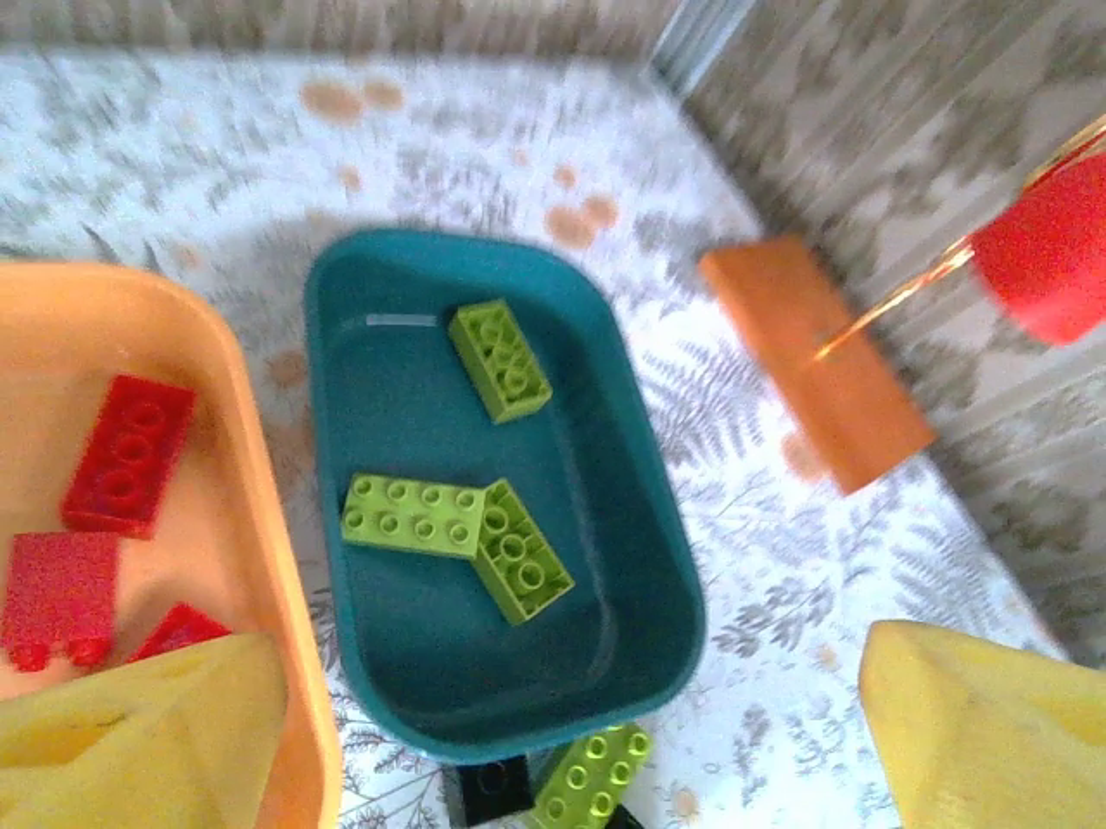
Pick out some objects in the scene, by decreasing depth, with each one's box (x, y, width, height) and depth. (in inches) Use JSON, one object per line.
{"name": "orange rectangular block", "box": [700, 237, 235, 257], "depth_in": 20.4}
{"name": "green toy brick", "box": [448, 301, 103, 122], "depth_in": 15.1}
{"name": "red cylindrical object", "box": [969, 154, 137, 190], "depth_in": 14.2}
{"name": "green toy brick", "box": [474, 478, 100, 147], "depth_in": 13.1}
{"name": "green toy brick", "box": [340, 473, 146, 87], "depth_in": 12.2}
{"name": "teal plastic tray", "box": [304, 230, 401, 533], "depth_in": 12.1}
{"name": "green toy brick", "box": [524, 724, 128, 105], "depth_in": 11.7}
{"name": "orange plastic tray", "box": [0, 264, 340, 565], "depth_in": 11.2}
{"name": "red toy brick", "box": [60, 375, 135, 164], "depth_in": 10.7}
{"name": "black toy brick", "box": [444, 756, 90, 73], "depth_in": 10.6}
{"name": "red toy brick", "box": [0, 532, 119, 140], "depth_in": 9.1}

